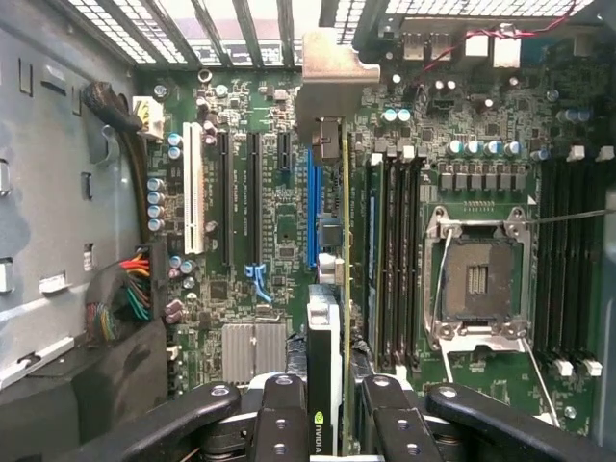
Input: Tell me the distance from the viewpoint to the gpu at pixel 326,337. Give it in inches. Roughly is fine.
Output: 5 inches
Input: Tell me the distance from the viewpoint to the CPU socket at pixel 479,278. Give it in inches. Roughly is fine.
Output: 11 inches
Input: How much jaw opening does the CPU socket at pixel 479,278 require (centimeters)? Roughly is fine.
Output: 8 centimeters
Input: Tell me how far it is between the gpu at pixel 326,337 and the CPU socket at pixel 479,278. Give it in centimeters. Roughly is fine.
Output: 19 centimeters
